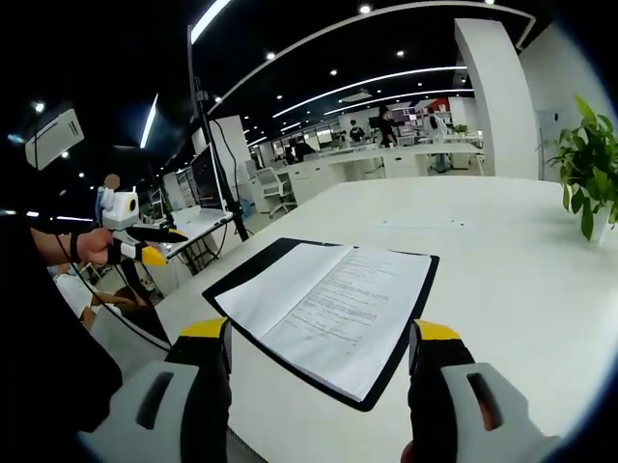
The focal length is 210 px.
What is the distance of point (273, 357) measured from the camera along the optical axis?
0.260 meters

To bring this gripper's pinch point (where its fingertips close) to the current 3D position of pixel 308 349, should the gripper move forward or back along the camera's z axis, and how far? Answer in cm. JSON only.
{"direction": "forward", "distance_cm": 12.6}

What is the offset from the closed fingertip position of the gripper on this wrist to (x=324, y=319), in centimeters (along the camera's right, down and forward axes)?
(0.8, 6.9, 17.4)

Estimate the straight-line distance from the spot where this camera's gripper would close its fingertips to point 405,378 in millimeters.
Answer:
156

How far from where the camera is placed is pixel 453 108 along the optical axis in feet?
15.315

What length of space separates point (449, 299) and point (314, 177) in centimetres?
274.6

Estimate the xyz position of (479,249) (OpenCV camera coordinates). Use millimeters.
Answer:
(347, 28, 335)

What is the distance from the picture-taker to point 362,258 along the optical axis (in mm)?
426

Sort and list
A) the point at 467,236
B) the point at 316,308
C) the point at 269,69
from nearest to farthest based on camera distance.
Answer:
the point at 316,308 → the point at 467,236 → the point at 269,69

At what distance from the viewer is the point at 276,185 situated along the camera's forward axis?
10.871ft

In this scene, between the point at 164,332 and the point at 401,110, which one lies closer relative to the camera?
the point at 164,332

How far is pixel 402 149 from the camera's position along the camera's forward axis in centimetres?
253.6

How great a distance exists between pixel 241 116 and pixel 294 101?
151.5cm

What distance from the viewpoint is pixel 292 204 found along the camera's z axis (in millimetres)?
3528

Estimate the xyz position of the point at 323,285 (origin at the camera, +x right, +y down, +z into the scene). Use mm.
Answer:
(12, 93, 381)

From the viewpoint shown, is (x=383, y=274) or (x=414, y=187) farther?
(x=414, y=187)

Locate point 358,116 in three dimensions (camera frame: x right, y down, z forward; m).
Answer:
(1.267, -3.641, 5.357)

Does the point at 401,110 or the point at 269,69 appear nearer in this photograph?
the point at 269,69

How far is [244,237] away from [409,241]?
0.650 m

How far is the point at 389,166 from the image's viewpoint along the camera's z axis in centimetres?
223.6

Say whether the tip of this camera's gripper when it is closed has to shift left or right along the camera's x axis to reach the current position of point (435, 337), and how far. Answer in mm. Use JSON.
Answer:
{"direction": "right", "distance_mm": 50}

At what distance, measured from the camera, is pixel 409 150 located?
223.3 centimetres

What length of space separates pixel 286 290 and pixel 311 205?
59.7cm

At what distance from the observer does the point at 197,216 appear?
31.55 inches

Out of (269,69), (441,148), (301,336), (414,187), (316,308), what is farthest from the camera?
(269,69)

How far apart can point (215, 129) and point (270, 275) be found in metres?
4.777

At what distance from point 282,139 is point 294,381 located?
591.2 centimetres
